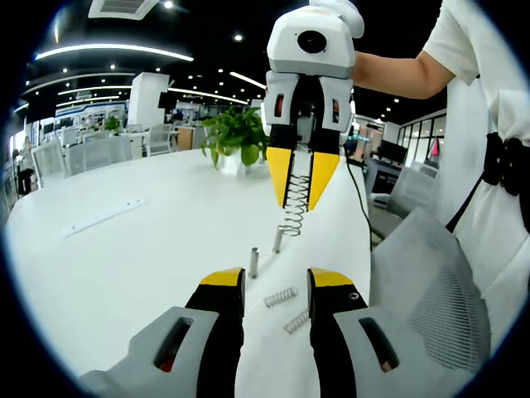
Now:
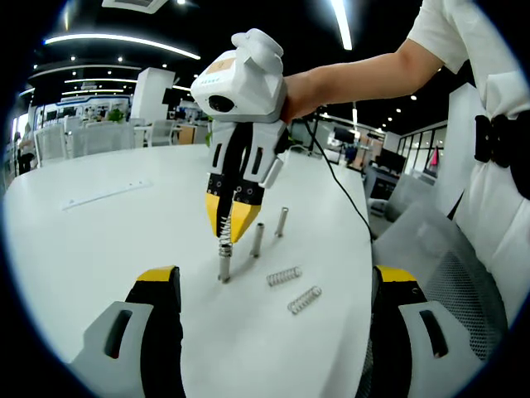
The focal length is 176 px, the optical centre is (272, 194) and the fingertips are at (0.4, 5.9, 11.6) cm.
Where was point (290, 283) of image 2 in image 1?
[287, 304]
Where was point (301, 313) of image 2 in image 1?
[296, 332]
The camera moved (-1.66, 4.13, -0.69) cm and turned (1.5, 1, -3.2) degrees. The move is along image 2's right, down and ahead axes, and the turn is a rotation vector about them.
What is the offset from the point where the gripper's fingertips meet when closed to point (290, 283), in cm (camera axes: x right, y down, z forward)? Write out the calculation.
In image 1: (287, 304)
Lens distortion: too large to triangulate
Estimated depth: about 22.5 cm
Right of the camera: about 2.5 cm
Down from the camera: about 12.6 cm
From the fingertips = (right, down, depth) - fingertips = (2.5, 12.6, 22.5) - (0.4, 5.9, 11.6) = (2.1, 6.7, 10.9) cm
Would closing now pinch that exact spot? no
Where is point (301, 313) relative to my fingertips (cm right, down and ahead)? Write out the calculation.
In image 1: (296, 332)
Lens distortion: too large to triangulate
Estimated depth: about 17.8 cm
Right of the camera: about 3.5 cm
Down from the camera: about 14.6 cm
From the fingertips = (right, down, depth) - fingertips = (3.5, 14.6, 17.8) - (0.4, 5.9, 11.6) = (3.1, 8.7, 6.2) cm
Would closing now pinch that exact spot? no
